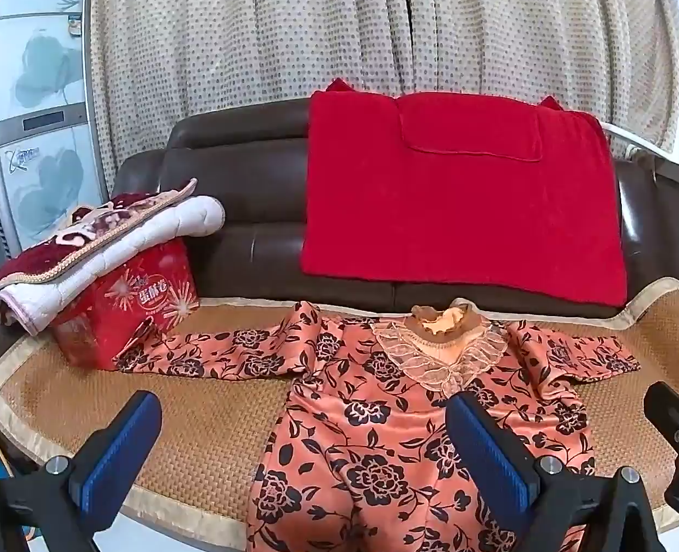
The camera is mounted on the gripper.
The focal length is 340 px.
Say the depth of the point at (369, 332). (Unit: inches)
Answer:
about 27.1 in
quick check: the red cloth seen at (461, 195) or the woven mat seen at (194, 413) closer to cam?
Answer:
the woven mat
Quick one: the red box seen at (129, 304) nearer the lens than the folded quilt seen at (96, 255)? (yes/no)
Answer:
no
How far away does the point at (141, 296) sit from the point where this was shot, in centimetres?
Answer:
about 58.9 cm
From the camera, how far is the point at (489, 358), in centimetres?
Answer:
about 55.3 cm
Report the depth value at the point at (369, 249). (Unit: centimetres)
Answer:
about 84.0 cm
